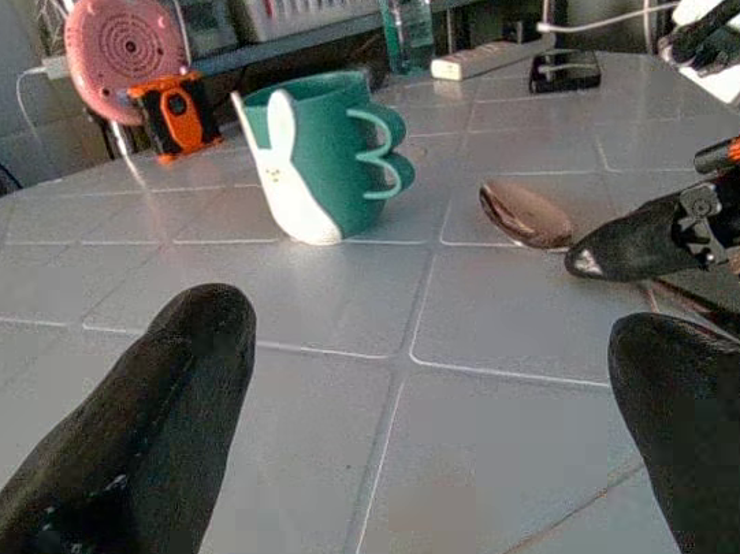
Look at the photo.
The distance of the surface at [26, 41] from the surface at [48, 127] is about 4.9 inches.
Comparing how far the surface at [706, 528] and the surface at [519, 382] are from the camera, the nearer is the surface at [706, 528].
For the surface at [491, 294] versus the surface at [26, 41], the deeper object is the surface at [26, 41].
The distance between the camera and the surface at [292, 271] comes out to 12.9 inches.
